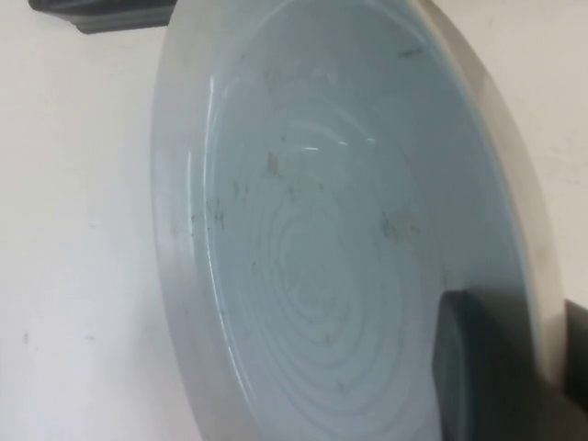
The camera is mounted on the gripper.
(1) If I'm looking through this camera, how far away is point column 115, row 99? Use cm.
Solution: ~38.5 centimeters
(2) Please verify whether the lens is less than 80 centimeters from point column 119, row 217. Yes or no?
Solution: Yes
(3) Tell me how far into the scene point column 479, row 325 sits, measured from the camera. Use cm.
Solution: ~9.7 centimeters
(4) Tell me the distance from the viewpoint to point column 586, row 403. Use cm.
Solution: ~9.4 centimeters
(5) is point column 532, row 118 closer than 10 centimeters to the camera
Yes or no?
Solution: No
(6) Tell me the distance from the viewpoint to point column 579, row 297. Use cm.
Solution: ~22.9 centimeters
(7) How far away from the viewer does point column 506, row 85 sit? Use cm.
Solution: ~24.8 centimeters
